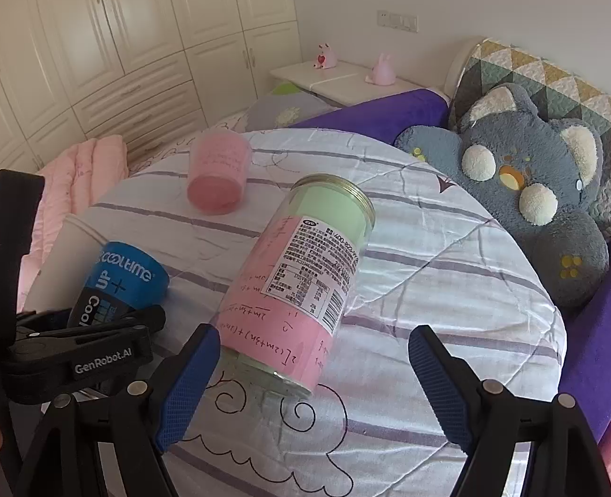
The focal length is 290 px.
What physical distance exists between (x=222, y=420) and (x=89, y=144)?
149.4cm

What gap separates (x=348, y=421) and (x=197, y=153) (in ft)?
0.847

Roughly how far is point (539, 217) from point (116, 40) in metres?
2.064

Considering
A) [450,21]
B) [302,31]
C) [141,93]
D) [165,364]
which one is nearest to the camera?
[165,364]

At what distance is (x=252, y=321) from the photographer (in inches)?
5.01

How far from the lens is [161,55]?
4.324 ft

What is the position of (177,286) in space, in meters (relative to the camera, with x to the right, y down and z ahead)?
(-0.108, 0.032, 0.226)

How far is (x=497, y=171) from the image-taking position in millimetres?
548

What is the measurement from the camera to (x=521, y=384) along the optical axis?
0.134m

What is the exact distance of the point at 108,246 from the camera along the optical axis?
0.185m

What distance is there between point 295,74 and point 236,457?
5.315 feet

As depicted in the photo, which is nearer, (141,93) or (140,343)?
(140,343)

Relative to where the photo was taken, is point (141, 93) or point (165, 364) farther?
point (141, 93)

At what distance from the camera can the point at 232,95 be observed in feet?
5.691

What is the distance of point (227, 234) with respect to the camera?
0.258m

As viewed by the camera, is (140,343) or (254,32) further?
(254,32)

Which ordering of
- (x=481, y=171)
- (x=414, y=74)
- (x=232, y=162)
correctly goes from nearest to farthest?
(x=232, y=162) < (x=481, y=171) < (x=414, y=74)

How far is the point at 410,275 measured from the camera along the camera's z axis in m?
0.204

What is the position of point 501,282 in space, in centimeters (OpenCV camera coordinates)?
(15.0, 2.6, 18.5)

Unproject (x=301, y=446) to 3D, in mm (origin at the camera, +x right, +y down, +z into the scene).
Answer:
(-3, 113, 139)

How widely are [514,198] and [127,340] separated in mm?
703

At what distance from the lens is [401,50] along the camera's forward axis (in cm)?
103.4

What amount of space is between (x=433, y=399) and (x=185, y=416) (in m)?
0.082
